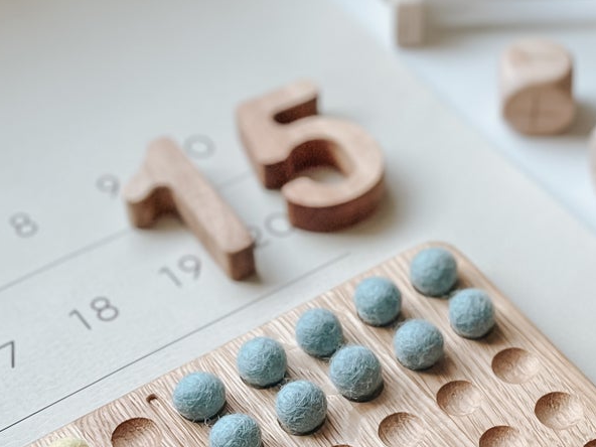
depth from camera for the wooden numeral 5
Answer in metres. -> That's 0.598 metres.
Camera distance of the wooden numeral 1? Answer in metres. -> Looks like 0.579 metres.
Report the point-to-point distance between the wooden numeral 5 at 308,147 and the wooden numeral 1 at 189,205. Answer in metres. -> My estimate is 0.042 metres.
